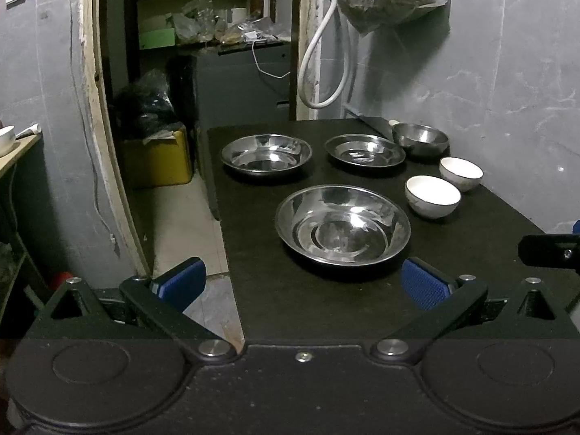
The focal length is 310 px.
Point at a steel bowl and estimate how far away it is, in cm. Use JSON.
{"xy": [333, 225], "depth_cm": 38.8}
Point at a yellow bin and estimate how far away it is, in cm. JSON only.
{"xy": [157, 162], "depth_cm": 173.2}
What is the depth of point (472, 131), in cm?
53.7
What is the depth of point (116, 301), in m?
0.08
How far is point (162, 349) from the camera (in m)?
0.05
